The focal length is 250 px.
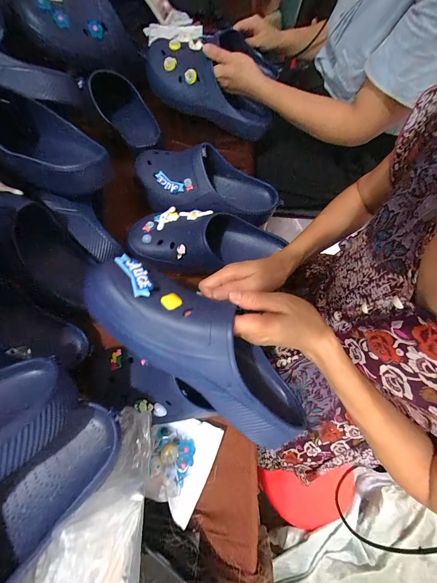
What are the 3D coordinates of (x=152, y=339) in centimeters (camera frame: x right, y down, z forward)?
(-6.6, 4.8, 25.3)

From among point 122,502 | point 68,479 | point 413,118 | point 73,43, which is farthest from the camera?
point 73,43

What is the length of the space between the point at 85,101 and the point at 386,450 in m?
0.722

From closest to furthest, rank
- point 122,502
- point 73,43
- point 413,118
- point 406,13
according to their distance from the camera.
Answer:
1. point 122,502
2. point 413,118
3. point 406,13
4. point 73,43

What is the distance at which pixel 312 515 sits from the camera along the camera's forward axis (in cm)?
67.8

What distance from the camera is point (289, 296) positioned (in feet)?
0.882

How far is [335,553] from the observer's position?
0.657m

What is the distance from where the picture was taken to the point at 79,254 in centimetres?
40.6

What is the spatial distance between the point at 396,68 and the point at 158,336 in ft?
1.873

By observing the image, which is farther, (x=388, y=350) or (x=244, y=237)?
(x=244, y=237)

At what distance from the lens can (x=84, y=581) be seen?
0.205m

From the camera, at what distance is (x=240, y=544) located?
330 millimetres

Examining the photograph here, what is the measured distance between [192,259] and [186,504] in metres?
0.342

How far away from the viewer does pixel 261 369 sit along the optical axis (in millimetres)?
330

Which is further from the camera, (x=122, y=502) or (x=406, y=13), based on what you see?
(x=406, y=13)

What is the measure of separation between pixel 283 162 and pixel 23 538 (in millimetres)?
749

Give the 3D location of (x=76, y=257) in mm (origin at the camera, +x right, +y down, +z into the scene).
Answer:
(-228, -55, 405)

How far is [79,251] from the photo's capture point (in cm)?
40.5

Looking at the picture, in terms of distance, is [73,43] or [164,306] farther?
[73,43]

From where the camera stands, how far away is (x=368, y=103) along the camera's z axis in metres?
0.477

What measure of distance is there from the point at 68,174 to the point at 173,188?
0.171 m

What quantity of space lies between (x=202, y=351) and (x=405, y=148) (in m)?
0.327

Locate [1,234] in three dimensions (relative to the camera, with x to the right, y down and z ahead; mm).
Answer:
(-282, -74, 327)
